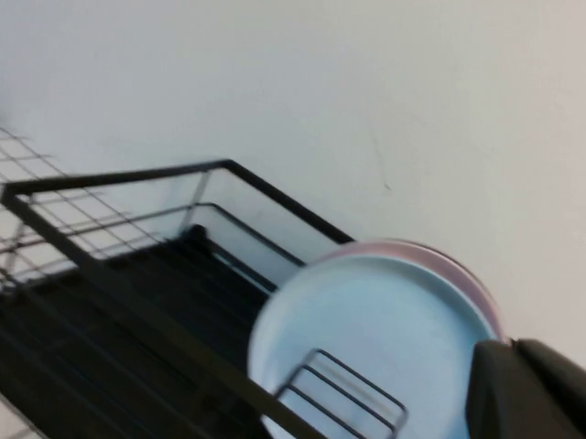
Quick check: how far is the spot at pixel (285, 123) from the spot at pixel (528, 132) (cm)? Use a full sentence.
The spot at pixel (528, 132) lies at a distance from the spot at pixel (285, 123) of about 20.3 cm.
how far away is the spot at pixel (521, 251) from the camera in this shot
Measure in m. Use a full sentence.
Along the camera's viewing axis, the spot at pixel (521, 251) is 0.447 m out.
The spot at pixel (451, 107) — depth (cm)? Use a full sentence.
In this image, the depth of the spot at pixel (451, 107) is roughly 44.6 cm.
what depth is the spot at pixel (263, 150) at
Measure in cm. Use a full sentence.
The spot at pixel (263, 150) appears at a camera distance of 51.8 cm.
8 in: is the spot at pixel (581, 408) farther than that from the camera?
nope
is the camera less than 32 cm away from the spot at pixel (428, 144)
nope
